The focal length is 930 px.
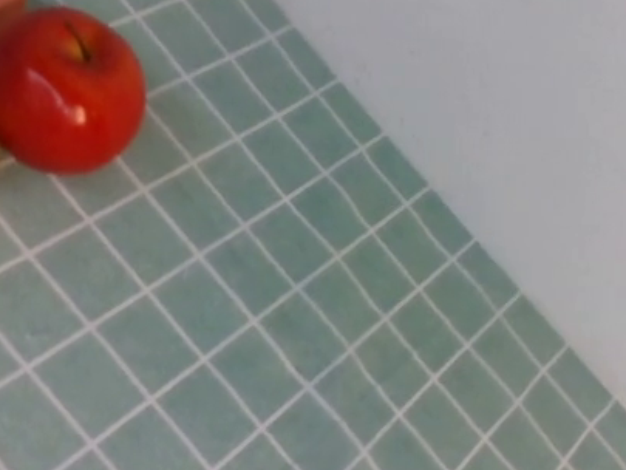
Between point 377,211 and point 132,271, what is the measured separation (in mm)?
186

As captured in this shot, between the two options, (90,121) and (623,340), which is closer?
(90,121)

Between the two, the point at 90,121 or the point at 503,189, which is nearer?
the point at 90,121

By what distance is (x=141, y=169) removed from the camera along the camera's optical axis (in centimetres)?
54.0

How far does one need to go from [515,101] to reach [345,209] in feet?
0.411

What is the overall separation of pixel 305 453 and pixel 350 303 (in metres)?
0.107

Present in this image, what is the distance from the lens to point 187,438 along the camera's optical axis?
471 millimetres

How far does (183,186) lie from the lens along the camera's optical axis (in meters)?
0.550

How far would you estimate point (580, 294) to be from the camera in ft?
2.051

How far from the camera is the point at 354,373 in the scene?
21.52 inches

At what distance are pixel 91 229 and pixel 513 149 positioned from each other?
0.272 metres

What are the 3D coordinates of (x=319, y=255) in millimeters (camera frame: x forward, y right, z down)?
(576, 4, 13)

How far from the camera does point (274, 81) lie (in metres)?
0.628

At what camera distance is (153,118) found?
1.847 ft

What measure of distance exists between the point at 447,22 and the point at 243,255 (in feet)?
0.642

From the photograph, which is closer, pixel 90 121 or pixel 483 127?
pixel 90 121

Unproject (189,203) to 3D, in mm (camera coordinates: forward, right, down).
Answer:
(545, -72, -18)

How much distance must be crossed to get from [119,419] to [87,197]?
128mm

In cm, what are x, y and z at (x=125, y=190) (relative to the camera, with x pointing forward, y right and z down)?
(52.8, -10.5, -2.5)

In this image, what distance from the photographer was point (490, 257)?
2.147 ft

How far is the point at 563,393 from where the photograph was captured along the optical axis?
0.628m
